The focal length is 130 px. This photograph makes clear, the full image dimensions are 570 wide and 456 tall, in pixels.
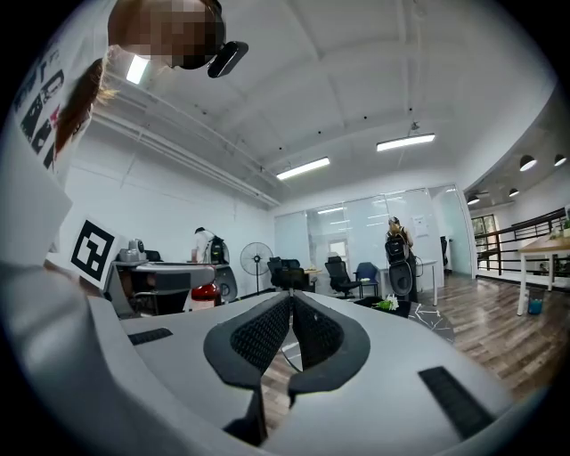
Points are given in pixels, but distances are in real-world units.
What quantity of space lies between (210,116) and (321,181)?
322.1 centimetres

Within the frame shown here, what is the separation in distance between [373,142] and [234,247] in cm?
431.9

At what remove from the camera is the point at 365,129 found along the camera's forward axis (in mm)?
2268

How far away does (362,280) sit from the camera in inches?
102.15

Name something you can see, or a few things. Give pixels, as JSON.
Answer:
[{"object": "red cap", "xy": [203, 293]}]

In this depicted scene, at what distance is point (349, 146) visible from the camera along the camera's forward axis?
2.913 meters

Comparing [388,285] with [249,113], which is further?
[388,285]

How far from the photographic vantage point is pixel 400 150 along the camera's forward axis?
2.693 m

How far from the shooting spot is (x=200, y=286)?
5.55 inches

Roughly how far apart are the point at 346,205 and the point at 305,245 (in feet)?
5.121

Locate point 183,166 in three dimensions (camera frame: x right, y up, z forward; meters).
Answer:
(-2.358, 1.323, 2.284)

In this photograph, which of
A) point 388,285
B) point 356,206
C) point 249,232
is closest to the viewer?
point 388,285

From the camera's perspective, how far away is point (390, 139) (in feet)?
8.073

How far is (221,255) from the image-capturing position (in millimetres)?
1633

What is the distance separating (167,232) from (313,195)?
361.1cm

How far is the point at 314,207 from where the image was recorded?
3752 millimetres

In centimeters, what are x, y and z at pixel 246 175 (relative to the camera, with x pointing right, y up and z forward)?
(-130.2, 148.8, 357.1)

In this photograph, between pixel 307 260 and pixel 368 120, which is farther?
pixel 307 260
